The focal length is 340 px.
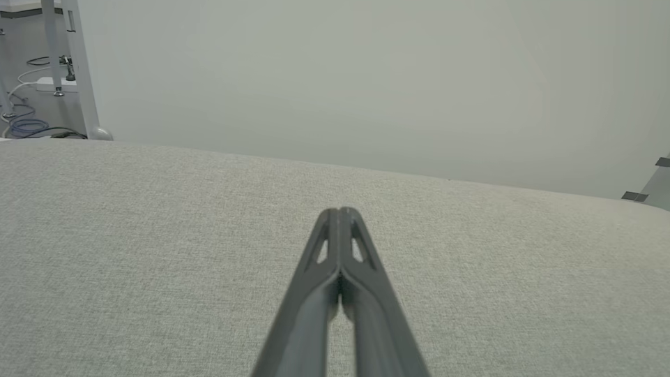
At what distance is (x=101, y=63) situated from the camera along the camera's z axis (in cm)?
61.1

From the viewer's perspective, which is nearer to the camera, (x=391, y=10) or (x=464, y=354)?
(x=464, y=354)

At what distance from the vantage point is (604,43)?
0.593 meters

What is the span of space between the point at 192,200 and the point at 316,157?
40.0 cm

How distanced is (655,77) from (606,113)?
0.097 m

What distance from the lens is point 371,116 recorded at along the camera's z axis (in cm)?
66.3

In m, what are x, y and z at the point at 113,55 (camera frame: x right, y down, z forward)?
(-0.401, -0.242, 0.603)

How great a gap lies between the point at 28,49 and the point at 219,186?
2.214 metres

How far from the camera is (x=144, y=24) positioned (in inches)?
22.60

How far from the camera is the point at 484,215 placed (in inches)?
15.84

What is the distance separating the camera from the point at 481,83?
631 millimetres

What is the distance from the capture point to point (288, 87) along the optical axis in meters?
0.633

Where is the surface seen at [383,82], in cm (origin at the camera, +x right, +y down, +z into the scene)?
(9.0, -19.4, 62.9)

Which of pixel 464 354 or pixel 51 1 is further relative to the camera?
pixel 51 1

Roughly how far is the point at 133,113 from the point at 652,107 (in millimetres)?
1019

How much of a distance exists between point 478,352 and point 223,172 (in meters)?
0.306

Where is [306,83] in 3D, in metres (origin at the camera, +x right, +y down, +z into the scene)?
(-0.052, -0.194, 0.630)

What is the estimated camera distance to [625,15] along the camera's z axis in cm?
56.7

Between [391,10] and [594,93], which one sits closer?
[391,10]

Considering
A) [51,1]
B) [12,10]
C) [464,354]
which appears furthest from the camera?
[12,10]

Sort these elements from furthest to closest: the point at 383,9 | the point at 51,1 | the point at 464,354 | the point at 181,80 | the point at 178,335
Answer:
1. the point at 51,1
2. the point at 181,80
3. the point at 383,9
4. the point at 464,354
5. the point at 178,335

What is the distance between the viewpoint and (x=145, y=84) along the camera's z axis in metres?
0.630

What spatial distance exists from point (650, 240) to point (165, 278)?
1.871 ft
